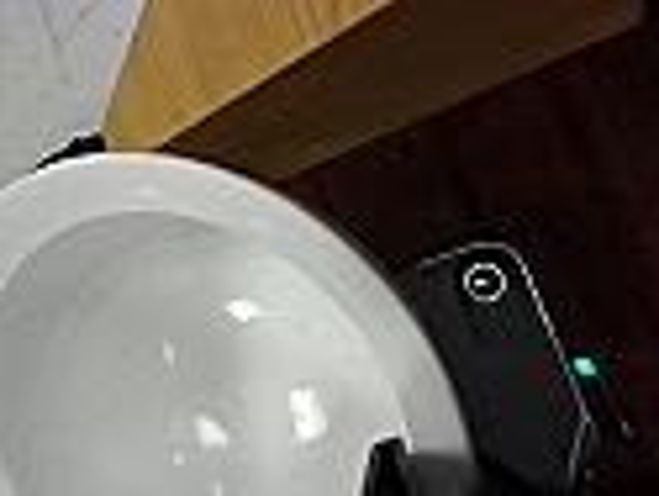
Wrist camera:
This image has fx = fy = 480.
For the log: distance between the wooden panel at [308, 65] and the white bowl at [176, 356]?
[A] 11.8 cm [B] 6.6 cm [C] 21.1 cm [D] 3.6 cm
[A] 11.8 cm

From the camera, how far is pixel [160, 298]?
[A] 24.7 cm [B] 17.0 cm
[B] 17.0 cm

Tell me the distance from the viewpoint to pixel [202, 271].
[A] 8.9 cm [B] 54.1 cm [C] 16.3 cm [D] 29.7 cm
[C] 16.3 cm

